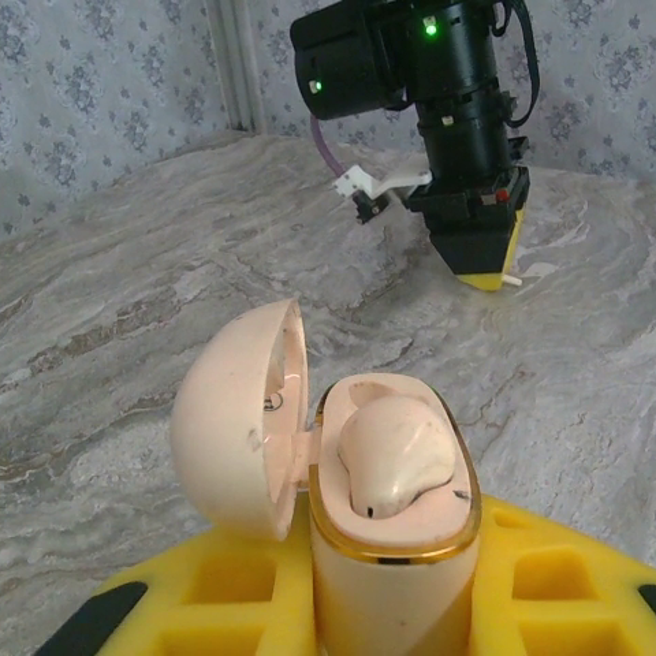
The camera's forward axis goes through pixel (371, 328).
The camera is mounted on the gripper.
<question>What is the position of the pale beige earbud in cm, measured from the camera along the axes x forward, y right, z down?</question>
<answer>(6.6, 0.3, 1.6)</answer>
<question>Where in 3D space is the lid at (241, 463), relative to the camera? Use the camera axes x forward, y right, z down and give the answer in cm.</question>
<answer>(6.2, -1.5, 1.6)</answer>
